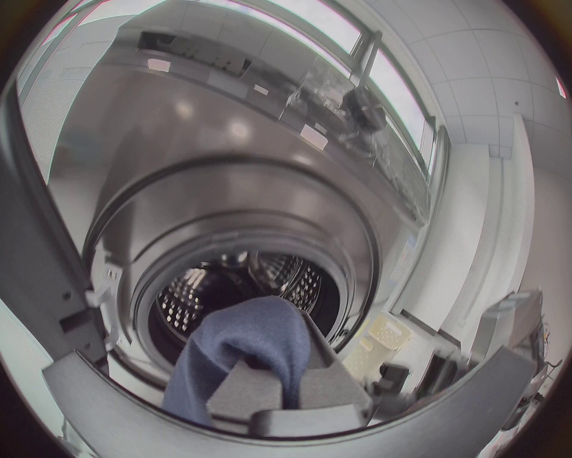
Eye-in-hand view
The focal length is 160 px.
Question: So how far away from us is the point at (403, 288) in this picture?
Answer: 160.0 cm.

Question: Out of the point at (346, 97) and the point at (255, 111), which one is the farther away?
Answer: The point at (346, 97).

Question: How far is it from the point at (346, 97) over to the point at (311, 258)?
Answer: 18.8 cm.

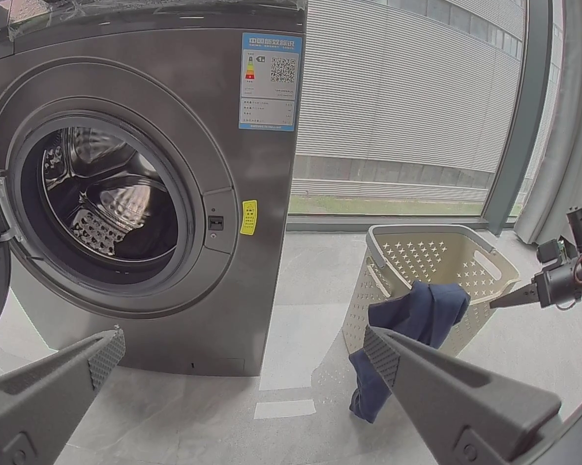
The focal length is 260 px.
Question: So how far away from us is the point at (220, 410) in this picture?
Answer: 52.7 cm.

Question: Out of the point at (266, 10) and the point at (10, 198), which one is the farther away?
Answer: The point at (10, 198).

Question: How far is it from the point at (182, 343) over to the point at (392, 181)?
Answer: 122.4 cm.

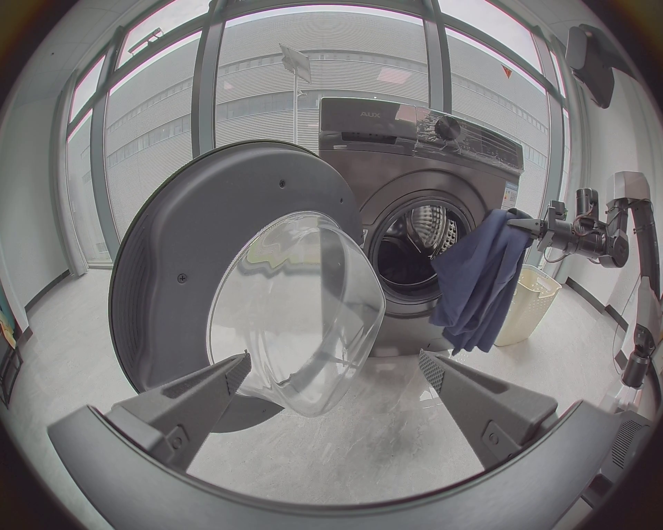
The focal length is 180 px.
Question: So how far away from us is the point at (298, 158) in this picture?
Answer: 18.1 cm.

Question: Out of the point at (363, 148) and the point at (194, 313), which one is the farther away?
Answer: The point at (363, 148).

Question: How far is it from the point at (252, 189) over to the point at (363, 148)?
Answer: 30.5 cm.

